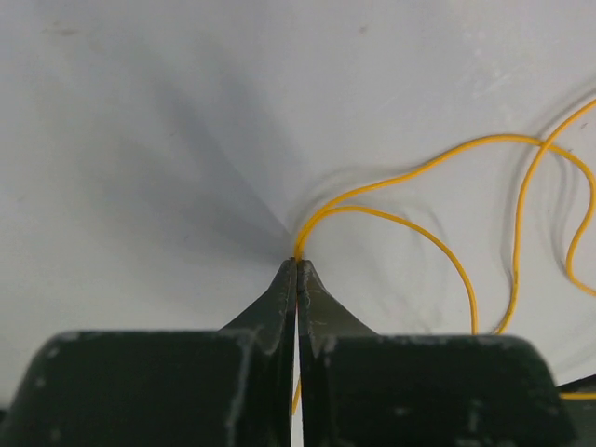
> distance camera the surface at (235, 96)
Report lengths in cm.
Somewhere near 12.3cm.
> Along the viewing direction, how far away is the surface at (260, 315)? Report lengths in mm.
Roughly 91mm from the viewpoint.
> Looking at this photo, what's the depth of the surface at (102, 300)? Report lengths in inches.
6.8in.
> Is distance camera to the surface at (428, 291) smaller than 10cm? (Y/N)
N
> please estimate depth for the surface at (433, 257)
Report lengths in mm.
Depth: 153mm.
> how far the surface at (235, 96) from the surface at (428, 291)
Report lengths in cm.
approx 11.5cm
